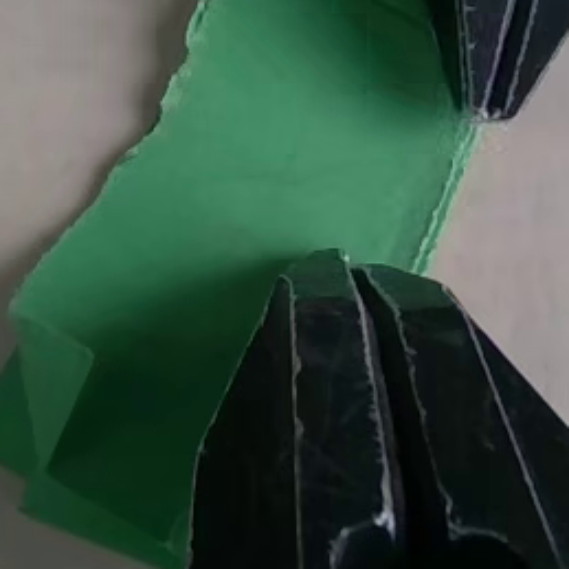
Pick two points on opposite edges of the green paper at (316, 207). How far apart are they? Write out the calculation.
Real span ≈ 3.8 cm
Opposite edges: (163, 111), (414, 269)
Apparent span = √((414 − 163)² + (269 − 111)²) = 297 px
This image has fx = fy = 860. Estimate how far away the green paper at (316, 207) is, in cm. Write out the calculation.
Depth = focal length × real span ÷ apparent span = 860 × 3.8 ÷ 297 = 11.0 cm
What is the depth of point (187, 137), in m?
0.112
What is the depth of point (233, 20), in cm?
11.9
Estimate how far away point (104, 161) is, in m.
0.111
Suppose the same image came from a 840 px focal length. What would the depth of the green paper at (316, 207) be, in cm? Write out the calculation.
Depth = focal length × real span ÷ apparent span = 840 × 3.8 ÷ 297 = 10.7 cm
